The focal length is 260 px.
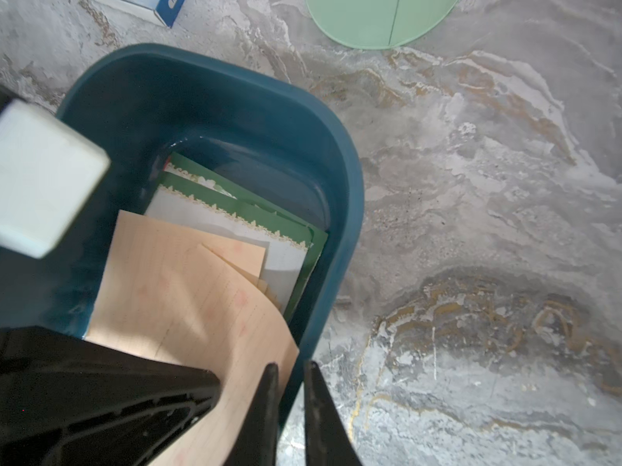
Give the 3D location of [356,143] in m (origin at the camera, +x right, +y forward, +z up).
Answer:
(0.029, 0.172, 0.055)

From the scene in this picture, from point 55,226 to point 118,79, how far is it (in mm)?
114

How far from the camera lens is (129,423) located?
0.100 meters

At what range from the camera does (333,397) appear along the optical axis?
15.7 centimetres

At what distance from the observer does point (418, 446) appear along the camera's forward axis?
0.148 metres

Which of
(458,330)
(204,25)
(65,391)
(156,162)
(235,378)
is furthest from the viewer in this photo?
(204,25)

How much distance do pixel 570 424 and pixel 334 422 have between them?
150mm

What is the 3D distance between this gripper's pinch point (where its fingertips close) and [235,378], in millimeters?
42

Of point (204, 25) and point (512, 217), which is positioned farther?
point (204, 25)

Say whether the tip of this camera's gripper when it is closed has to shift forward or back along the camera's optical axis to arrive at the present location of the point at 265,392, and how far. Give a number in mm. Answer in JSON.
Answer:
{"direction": "back", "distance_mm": 18}

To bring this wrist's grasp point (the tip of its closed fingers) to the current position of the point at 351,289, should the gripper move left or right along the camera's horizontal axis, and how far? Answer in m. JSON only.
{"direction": "right", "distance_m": 0.030}

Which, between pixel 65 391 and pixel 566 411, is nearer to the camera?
pixel 65 391

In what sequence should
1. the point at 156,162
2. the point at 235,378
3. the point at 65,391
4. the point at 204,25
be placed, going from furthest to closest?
1. the point at 204,25
2. the point at 156,162
3. the point at 235,378
4. the point at 65,391

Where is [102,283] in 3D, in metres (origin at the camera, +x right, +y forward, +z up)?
(-0.124, 0.146, -0.028)

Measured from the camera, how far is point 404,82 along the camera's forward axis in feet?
0.564

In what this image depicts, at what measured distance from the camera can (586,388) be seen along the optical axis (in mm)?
141

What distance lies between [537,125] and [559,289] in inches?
3.40

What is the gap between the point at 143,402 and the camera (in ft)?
0.304

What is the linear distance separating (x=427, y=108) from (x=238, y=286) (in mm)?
153

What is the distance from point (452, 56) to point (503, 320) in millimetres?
150

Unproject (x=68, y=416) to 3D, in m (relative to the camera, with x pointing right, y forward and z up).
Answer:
(-0.065, 0.066, -0.046)

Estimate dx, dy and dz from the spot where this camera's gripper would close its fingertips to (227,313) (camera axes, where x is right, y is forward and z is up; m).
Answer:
(-0.038, 0.038, 0.011)

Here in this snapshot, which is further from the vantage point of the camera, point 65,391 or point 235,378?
point 235,378

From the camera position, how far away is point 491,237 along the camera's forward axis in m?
0.155

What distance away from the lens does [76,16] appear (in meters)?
0.224

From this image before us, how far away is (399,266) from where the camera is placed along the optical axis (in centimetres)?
16.0

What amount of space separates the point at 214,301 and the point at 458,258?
139 millimetres
